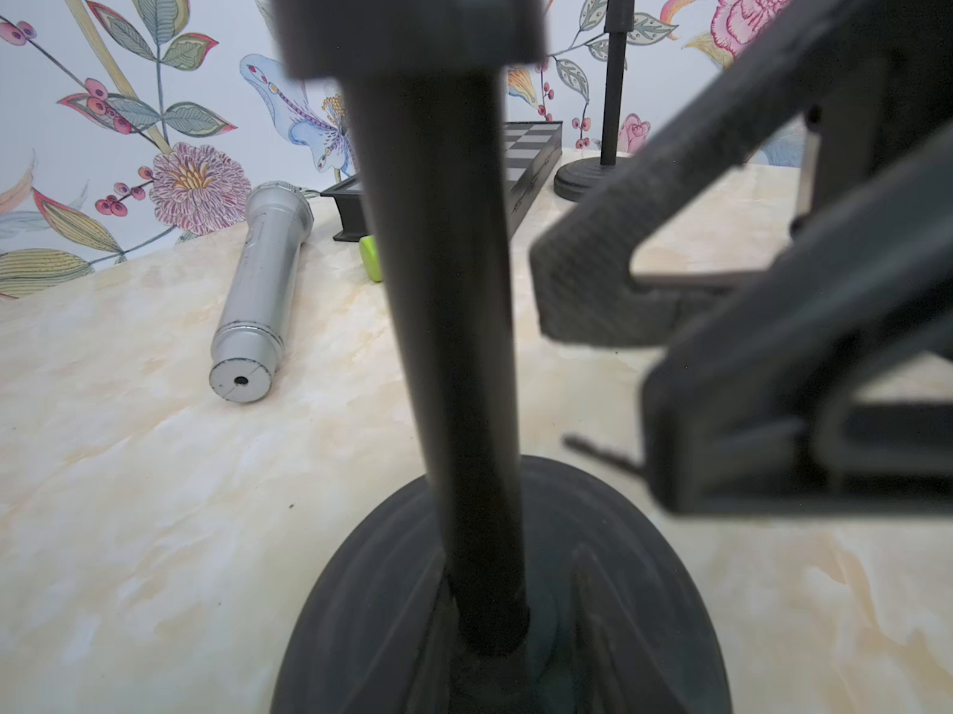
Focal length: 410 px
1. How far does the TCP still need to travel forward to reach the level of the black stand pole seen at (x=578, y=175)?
Roughly 39.0 centimeters ahead of the tips.
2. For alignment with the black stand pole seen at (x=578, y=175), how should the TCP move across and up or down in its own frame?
The gripper should go 6.7 centimeters right and 4.3 centimeters up.
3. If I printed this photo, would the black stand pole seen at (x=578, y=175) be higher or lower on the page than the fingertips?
In the photo, the black stand pole seen at (x=578, y=175) appears higher than the fingertips.
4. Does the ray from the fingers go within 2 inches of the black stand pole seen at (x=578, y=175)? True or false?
False
